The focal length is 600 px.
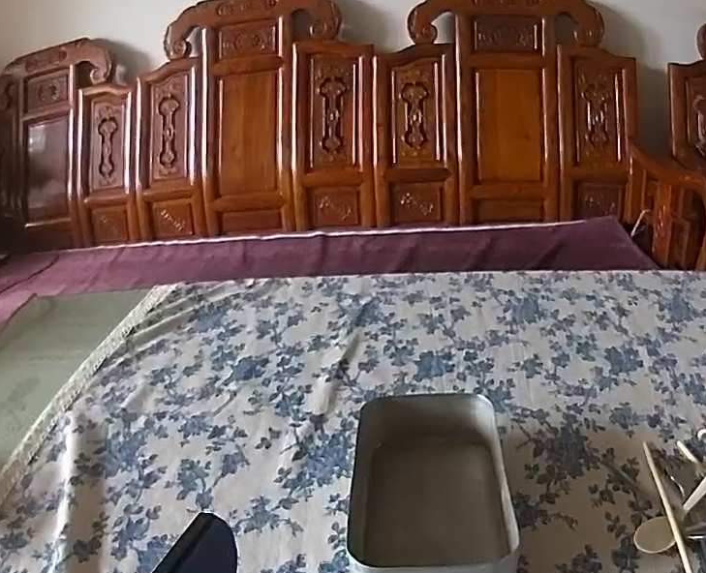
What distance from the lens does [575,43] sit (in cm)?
142.5

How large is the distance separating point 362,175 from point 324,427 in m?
1.068

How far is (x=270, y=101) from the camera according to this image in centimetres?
159.3

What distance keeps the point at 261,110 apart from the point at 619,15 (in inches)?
40.22

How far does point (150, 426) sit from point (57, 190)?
1.413m

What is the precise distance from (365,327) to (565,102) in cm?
100.6

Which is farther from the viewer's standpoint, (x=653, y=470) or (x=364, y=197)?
(x=364, y=197)

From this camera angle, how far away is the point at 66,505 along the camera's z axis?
1.658 ft

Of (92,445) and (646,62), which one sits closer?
(92,445)

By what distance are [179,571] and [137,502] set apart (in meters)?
0.490

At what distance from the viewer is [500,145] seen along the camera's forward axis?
4.968 ft

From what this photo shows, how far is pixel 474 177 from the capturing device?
1539mm

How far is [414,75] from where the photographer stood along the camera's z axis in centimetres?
152.6

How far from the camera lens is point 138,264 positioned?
4.949ft

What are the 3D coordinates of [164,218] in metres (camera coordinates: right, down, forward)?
(-0.561, -0.206, 1.694)

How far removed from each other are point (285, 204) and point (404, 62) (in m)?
0.500

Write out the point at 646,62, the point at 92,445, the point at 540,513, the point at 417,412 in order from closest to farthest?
1. the point at 540,513
2. the point at 417,412
3. the point at 92,445
4. the point at 646,62

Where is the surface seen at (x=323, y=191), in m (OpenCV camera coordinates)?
(-0.083, -0.258, 1.608)

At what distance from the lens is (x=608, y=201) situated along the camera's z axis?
1492 mm

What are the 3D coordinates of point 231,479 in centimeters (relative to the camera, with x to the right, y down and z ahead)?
(-12.1, 18.0, 54.5)

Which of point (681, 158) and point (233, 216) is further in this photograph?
point (233, 216)

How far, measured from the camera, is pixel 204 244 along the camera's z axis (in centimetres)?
159.0

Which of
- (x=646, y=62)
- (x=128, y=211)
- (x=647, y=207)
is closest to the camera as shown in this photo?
(x=647, y=207)
